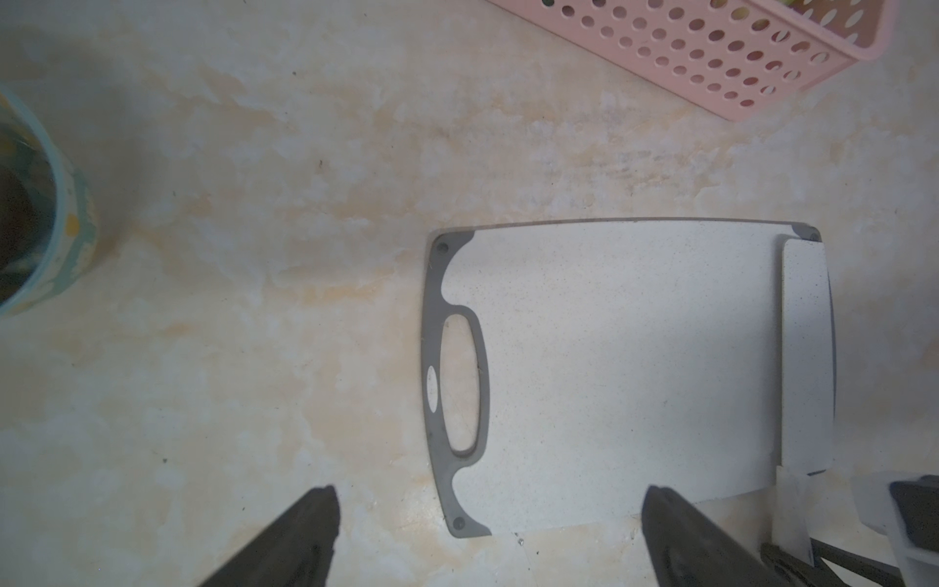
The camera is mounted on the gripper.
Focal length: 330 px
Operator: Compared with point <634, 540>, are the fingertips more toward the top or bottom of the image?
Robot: Top
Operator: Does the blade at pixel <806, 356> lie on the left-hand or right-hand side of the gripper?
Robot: Right
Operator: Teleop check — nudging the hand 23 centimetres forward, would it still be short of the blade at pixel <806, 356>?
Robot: No
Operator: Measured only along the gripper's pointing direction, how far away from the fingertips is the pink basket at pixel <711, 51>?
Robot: Roughly 18.9 centimetres
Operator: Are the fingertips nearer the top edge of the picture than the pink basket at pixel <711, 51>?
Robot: No
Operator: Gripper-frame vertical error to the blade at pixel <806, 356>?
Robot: Down by 7.5 centimetres
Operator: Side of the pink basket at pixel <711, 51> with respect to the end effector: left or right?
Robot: Right
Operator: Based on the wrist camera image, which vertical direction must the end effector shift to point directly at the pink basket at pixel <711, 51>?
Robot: Up
